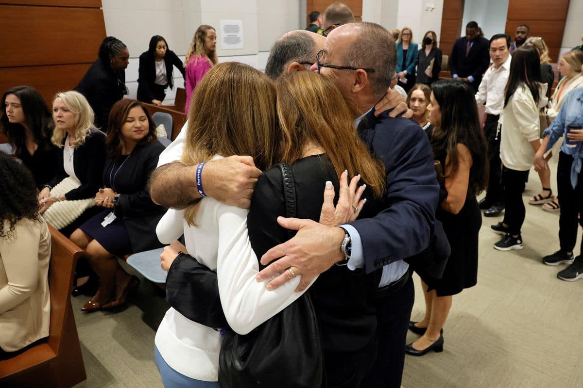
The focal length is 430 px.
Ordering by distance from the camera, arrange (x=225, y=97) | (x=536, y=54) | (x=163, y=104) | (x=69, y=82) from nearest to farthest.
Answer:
(x=225, y=97), (x=536, y=54), (x=69, y=82), (x=163, y=104)

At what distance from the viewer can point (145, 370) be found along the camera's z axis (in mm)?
2375

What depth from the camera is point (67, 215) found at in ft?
10.0

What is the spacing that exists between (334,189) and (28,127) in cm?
322

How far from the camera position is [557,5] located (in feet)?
31.9

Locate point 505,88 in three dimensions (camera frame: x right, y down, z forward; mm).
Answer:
(1774, -876, 3578)

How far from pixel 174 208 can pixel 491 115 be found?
4149mm

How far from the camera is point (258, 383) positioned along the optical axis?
1.00 metres

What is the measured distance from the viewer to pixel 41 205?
2.98 m

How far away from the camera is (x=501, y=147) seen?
12.3 ft

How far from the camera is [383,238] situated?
1032 millimetres

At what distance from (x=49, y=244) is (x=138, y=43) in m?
4.91

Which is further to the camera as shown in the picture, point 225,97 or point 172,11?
point 172,11

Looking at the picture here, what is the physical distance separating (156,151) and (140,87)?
307 centimetres

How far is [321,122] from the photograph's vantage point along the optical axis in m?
1.04

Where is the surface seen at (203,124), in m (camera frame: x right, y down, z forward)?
(-0.23, -0.18, 1.11)

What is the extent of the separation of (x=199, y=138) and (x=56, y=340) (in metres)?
1.49

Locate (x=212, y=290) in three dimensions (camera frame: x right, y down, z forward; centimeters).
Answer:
(-20, 24, 108)

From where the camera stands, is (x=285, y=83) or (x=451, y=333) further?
(x=451, y=333)

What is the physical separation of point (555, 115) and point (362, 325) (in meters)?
4.05

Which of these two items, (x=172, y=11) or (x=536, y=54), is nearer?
(x=536, y=54)

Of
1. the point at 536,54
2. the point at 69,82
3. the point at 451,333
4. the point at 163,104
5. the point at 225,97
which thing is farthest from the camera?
the point at 163,104

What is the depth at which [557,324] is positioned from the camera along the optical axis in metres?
2.74
